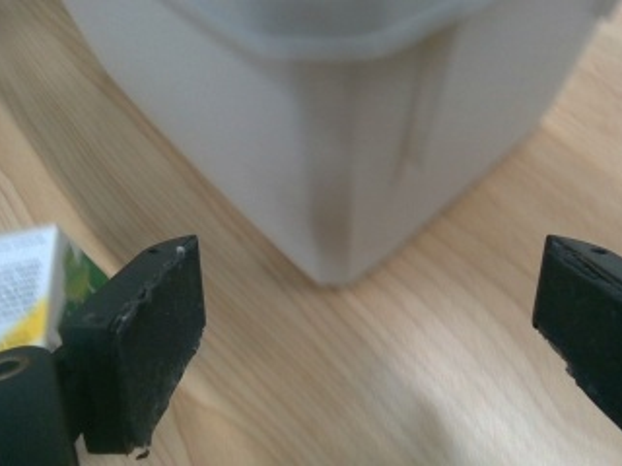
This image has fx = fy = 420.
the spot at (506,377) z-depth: 151 millimetres
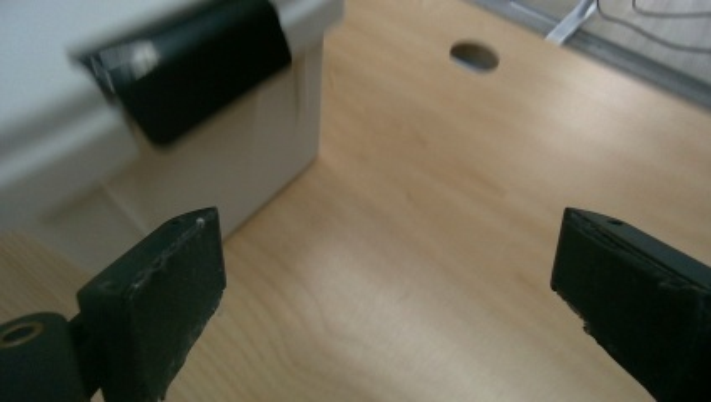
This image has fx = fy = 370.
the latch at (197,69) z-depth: 127 millimetres
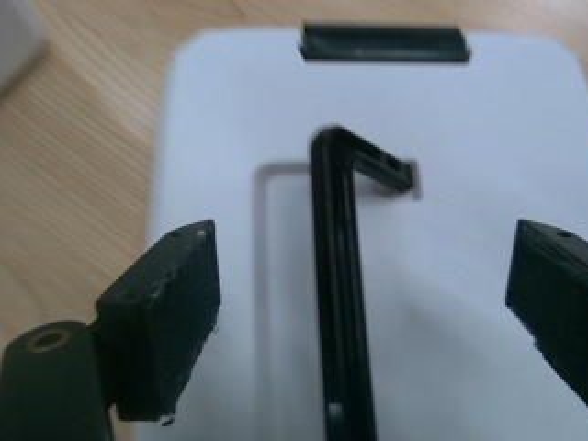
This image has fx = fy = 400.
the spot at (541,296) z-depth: 77 millimetres
